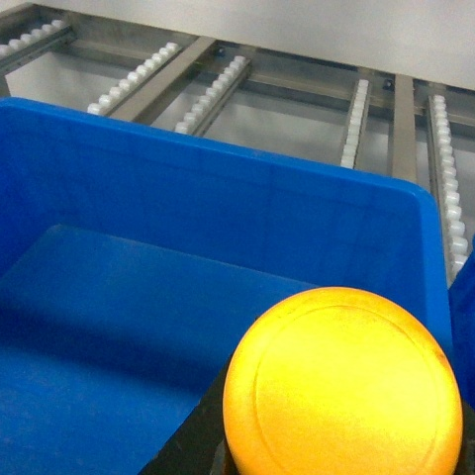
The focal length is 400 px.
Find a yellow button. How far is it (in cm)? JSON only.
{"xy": [341, 387], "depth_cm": 6.6}
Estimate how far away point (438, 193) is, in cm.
66.2
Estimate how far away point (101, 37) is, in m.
0.962
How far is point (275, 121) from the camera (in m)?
0.992
